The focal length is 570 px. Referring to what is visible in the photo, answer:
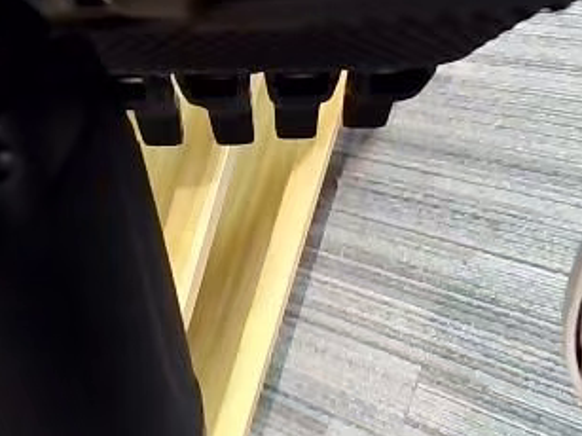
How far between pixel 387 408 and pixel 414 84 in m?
0.53

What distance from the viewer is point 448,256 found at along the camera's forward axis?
0.58 m

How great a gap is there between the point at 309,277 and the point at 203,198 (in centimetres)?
26.2

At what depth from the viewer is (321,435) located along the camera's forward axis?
0.61 meters

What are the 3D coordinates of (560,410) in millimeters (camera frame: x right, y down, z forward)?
(241, 173, 540)

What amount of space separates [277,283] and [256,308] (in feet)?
0.10

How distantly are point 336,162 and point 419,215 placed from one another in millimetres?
106

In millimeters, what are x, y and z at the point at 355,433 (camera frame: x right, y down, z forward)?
(67, 223, 602)

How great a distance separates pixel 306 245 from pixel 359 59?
57.1cm

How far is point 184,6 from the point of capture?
4.9 cm

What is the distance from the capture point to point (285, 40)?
0.06 meters

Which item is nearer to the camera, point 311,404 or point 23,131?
point 23,131

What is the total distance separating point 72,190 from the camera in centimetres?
5.0

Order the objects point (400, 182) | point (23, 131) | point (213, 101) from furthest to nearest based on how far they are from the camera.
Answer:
point (400, 182)
point (213, 101)
point (23, 131)

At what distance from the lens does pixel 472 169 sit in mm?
583

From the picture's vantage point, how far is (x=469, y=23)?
0.205ft

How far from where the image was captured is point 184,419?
65mm

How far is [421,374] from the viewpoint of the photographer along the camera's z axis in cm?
58.3

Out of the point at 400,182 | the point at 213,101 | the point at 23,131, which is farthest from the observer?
the point at 400,182

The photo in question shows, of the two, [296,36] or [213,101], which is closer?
[296,36]

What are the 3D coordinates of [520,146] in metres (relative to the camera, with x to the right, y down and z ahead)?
(0.217, -0.068, 0.570)

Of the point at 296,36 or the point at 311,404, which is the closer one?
the point at 296,36
